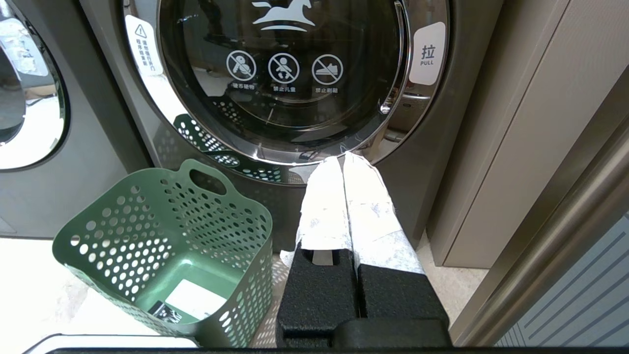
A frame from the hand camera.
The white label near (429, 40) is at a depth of 49 centimeters.
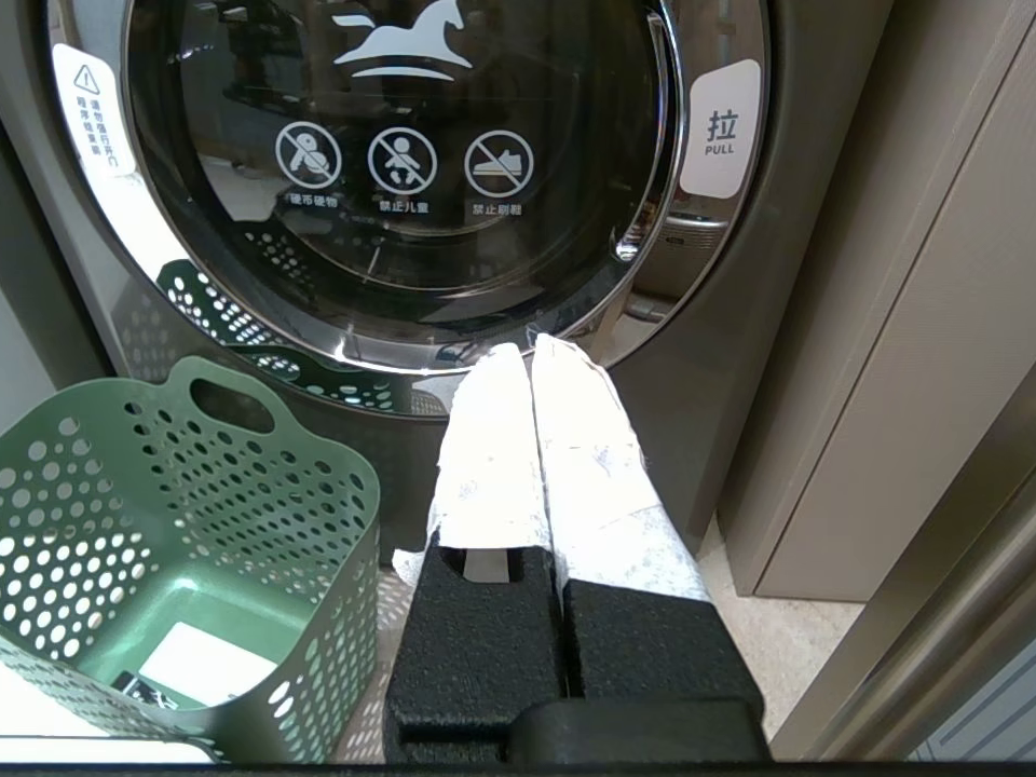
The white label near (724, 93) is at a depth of 49 centimeters.
